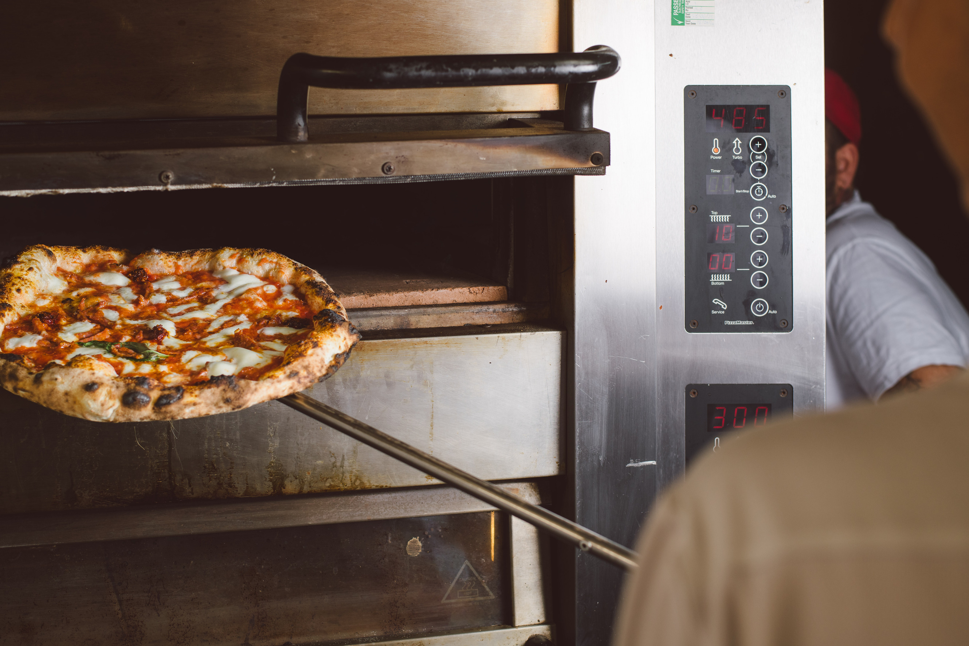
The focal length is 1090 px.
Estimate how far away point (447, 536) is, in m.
1.055
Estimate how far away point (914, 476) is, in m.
0.466
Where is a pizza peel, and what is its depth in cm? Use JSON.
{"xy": [467, 481], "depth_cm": 89.4}
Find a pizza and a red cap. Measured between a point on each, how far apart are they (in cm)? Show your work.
Pizza: pixel (159, 330), depth ~ 98.5 cm
Red cap: pixel (842, 106), depth ~ 173.7 cm
Gap across the image ~ 91.8 cm
Depth gap = 173.7 - 98.5 = 75.2 cm
Total distance = sqrt(gap across the image**2 + depth gap**2) = sqrt(91.8**2 + 75.2**2) = 118.7 cm
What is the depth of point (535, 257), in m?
1.070
